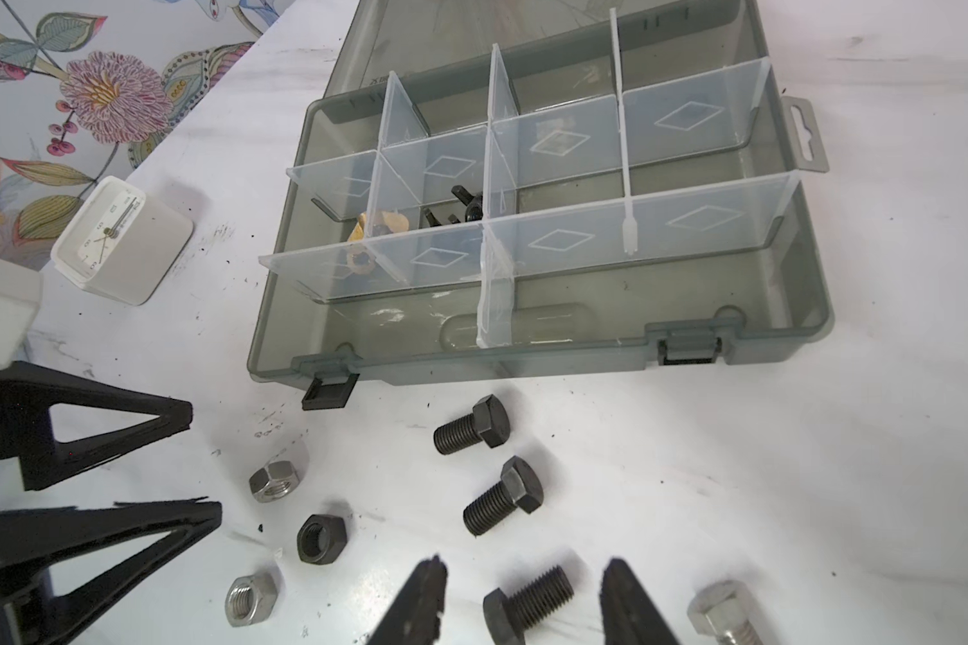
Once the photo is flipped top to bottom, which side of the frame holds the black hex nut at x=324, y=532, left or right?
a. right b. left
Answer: b
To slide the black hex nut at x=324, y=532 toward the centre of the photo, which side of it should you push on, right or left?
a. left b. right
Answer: a
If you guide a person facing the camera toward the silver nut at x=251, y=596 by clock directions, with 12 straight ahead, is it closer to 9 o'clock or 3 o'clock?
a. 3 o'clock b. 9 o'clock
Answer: a
